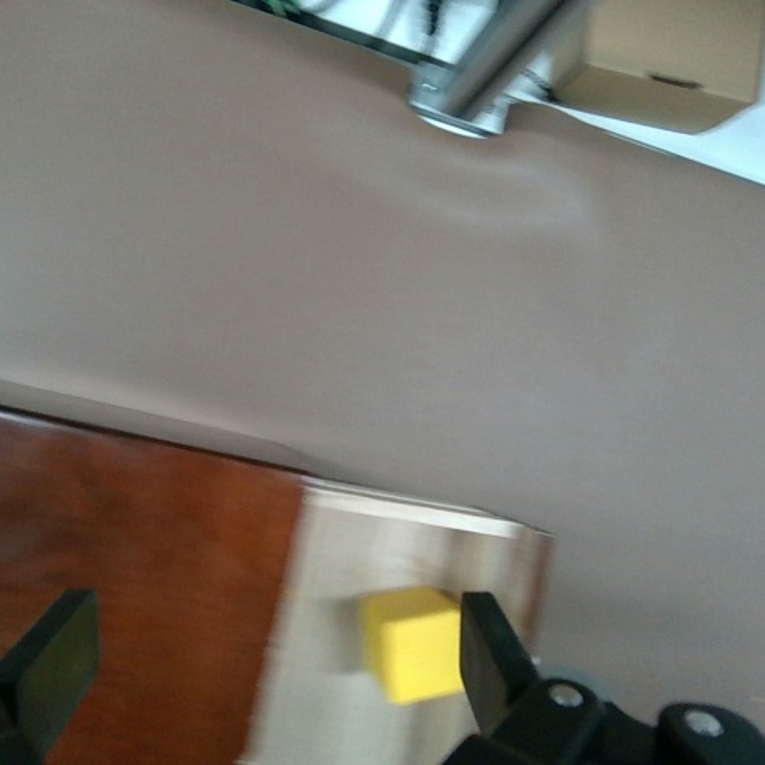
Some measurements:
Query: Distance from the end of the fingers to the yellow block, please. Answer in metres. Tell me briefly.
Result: Around 0.321 metres to the yellow block.
